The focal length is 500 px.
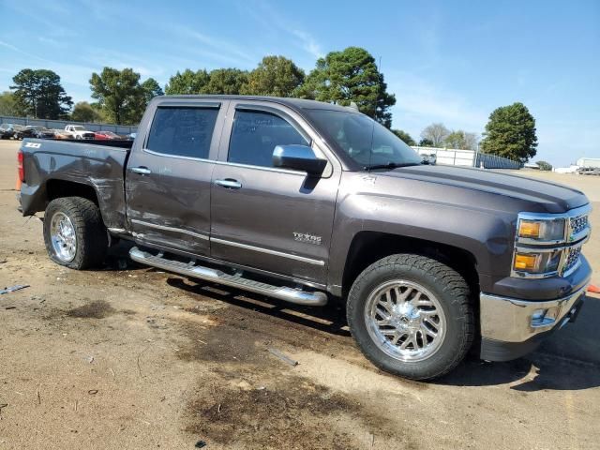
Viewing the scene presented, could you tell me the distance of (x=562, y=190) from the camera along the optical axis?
3734 millimetres

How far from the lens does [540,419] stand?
3119mm

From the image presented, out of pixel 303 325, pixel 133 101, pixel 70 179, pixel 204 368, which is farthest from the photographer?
pixel 133 101

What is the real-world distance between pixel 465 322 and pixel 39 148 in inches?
196

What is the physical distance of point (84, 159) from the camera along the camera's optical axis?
5.25 metres

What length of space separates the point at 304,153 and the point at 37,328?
259cm

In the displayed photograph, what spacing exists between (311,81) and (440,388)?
2138 inches

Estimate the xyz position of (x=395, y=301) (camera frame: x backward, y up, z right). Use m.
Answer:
(-3.61, -0.56, 0.69)

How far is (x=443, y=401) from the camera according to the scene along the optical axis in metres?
3.29

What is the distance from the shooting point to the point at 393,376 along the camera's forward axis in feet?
11.8

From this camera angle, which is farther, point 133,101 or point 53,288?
point 133,101

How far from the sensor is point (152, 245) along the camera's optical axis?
4875 mm

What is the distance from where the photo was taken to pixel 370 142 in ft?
14.1

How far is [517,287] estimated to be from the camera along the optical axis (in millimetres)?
3088

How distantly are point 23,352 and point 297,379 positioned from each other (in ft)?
6.53

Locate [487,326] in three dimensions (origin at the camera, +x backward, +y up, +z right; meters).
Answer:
(-3.21, -0.66, 1.22)

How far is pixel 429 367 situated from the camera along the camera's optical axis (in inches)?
134

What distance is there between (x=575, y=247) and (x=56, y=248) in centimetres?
533

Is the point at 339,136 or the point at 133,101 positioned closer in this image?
the point at 339,136

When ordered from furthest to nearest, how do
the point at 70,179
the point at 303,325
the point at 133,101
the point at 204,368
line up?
1. the point at 133,101
2. the point at 70,179
3. the point at 303,325
4. the point at 204,368

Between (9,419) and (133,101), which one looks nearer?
(9,419)

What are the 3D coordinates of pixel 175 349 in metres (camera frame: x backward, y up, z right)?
(-3.82, -0.95, -0.95)

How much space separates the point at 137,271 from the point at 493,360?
4.16m
